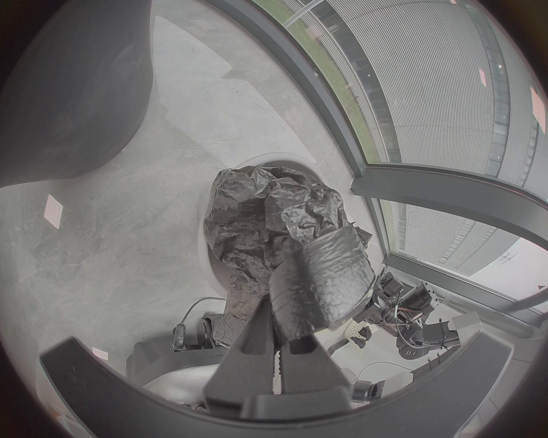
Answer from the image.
Find the depth of the spot at pixel [347, 145]. In cm, please. Roughly is fine. Format: JSON
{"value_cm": 55}
Which is farther from the spot the photo was taken from, the spot at pixel [156, 218] or the spot at pixel [389, 259]? Format: JSON
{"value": "spot at pixel [389, 259]"}
For this image, determine the depth of the spot at pixel [386, 217]. In cm, please. Roughly is fine. Format: JSON
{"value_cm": 102}
how far is the spot at pixel [156, 218] from the spot at pixel [155, 247] in real life
In cm, please. Roughly is fine. Format: JSON
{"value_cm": 7}
How far does the spot at pixel [155, 247] lie from the point of view of this shot (cm)? Roughly is fine. Format: JSON
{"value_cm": 30}
Can you measure the spot at pixel [184, 201] to the spot at pixel [389, 259] (cm)? Roughly is fine. Format: JSON
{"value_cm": 207}
Depth of the spot at pixel [270, 102] from the viewer (cm)? Roughly is fine. Format: JSON
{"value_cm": 37}
Length of the straight line joining the spot at pixel [386, 217] and the spot at pixel [347, 145] (cm)? Roughly is fine. Format: JSON
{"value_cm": 81}
